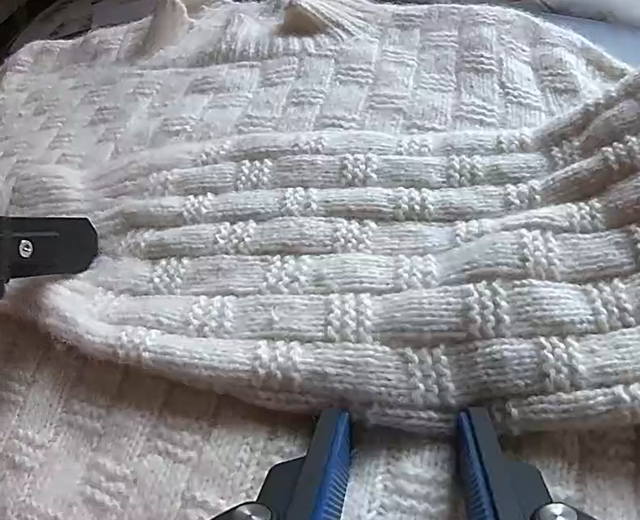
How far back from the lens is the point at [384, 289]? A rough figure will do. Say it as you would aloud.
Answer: Thirteen centimetres
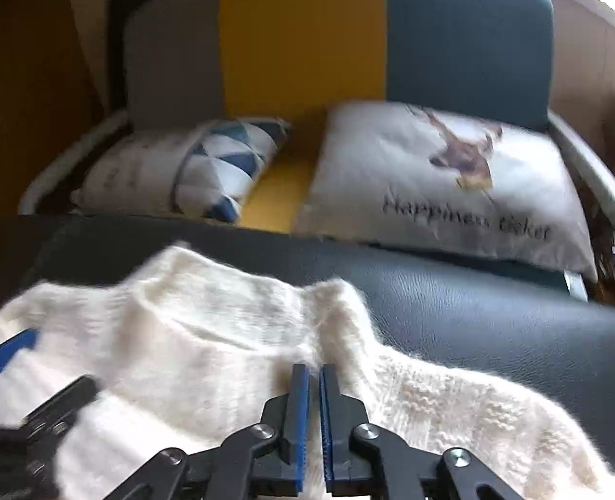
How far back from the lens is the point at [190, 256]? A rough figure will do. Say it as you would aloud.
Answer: Eighteen centimetres
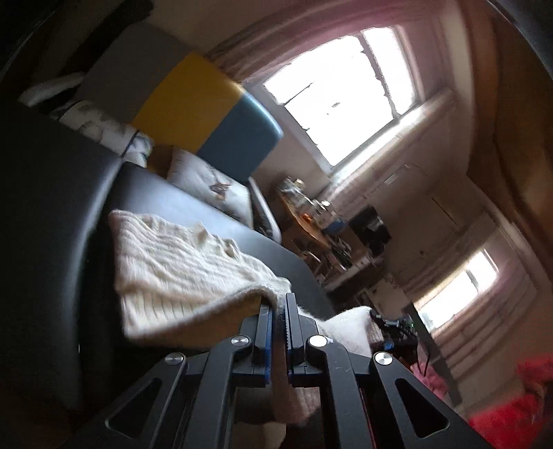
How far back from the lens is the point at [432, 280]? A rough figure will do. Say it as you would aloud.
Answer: Two hundred thirty-seven centimetres
